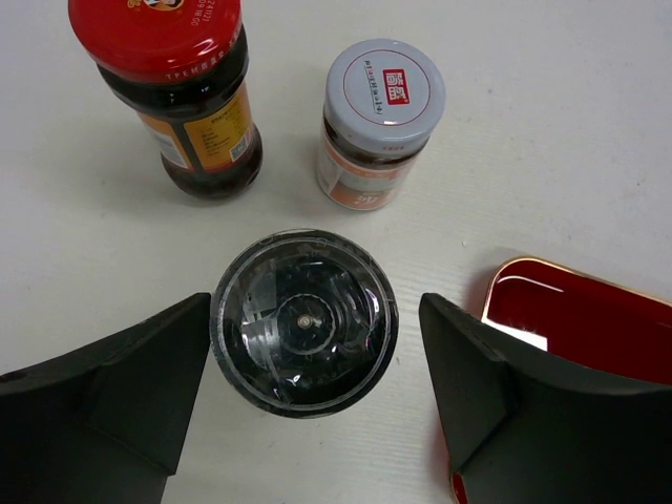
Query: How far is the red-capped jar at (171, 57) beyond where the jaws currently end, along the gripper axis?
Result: Around 7.5 centimetres.
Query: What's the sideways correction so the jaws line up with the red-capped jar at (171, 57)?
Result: Left 5.5 centimetres.
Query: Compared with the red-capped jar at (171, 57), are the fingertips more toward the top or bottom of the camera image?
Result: Bottom.
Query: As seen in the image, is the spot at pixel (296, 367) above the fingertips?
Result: No.
